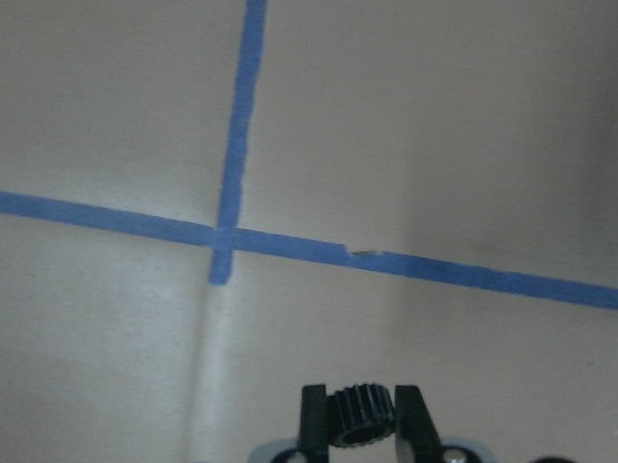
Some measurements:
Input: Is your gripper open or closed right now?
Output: Closed around a small object
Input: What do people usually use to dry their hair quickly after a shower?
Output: A hair dryer
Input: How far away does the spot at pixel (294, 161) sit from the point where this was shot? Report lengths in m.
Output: 0.230
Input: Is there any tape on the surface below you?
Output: Yes, there are strips of blue tape on the surface.
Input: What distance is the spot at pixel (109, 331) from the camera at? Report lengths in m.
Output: 0.240
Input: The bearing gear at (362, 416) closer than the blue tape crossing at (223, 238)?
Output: yes
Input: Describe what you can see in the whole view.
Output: I see a pale, plain surface with two strips of blue tape that cross on the left side. At the bottom, my dark gripper fingers hold a small, dark ridged piece that looks like a gear.
